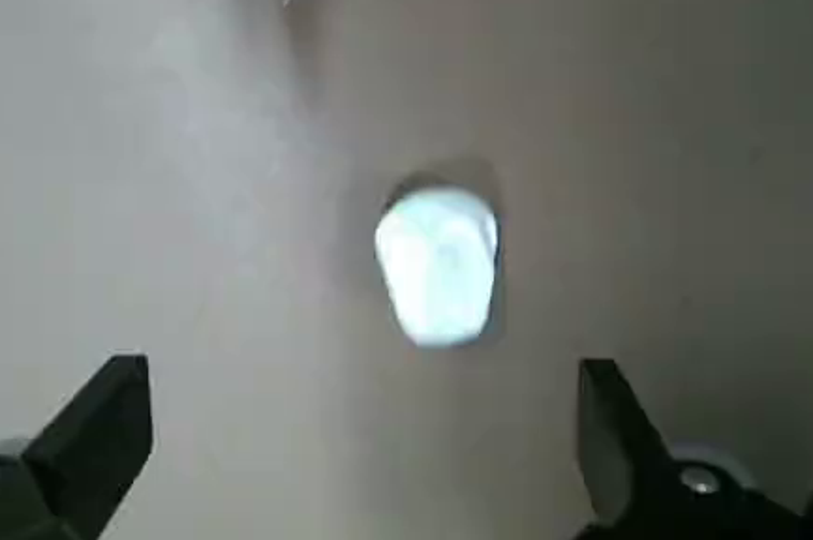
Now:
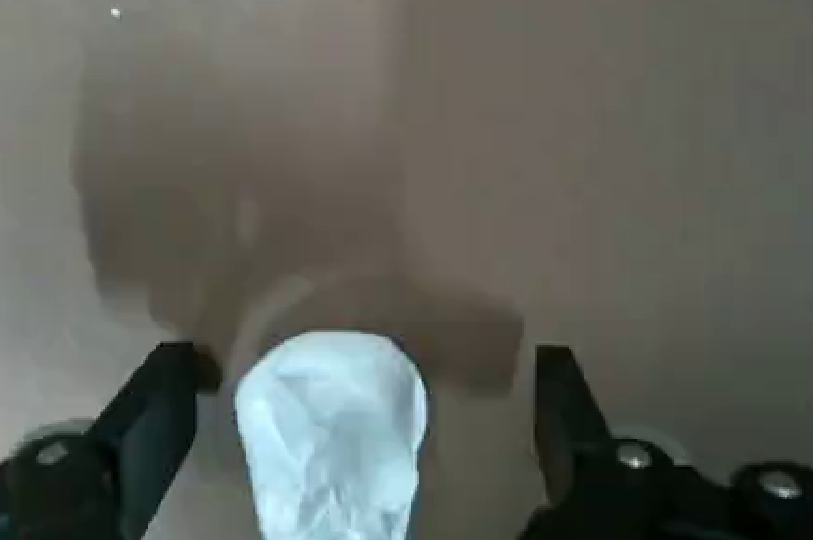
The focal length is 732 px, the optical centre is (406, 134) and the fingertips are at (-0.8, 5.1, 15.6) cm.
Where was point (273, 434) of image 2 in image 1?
[403, 255]
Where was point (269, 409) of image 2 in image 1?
[400, 240]
